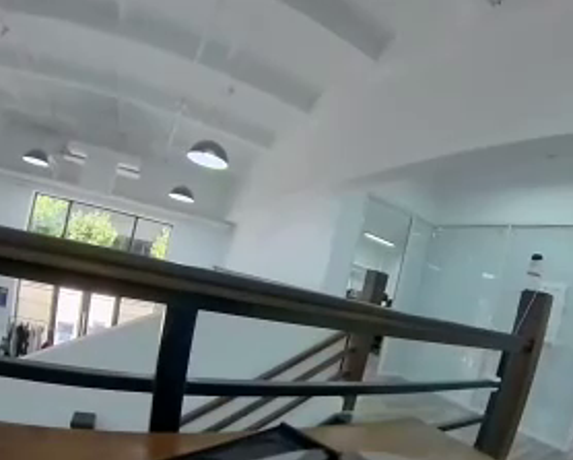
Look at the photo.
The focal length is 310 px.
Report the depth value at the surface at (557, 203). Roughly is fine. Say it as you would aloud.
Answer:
Two hundred sixty-one centimetres
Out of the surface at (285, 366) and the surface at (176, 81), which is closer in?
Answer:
The surface at (285, 366)
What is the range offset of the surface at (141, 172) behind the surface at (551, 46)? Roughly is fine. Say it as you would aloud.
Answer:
Three hundred ninety-eight centimetres
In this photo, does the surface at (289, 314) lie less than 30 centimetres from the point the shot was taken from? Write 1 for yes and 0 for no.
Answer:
0
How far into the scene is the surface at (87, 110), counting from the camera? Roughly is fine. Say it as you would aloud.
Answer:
Four hundred seventy-seven centimetres
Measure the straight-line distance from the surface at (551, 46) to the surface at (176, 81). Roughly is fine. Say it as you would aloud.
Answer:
Four hundred twenty-six centimetres
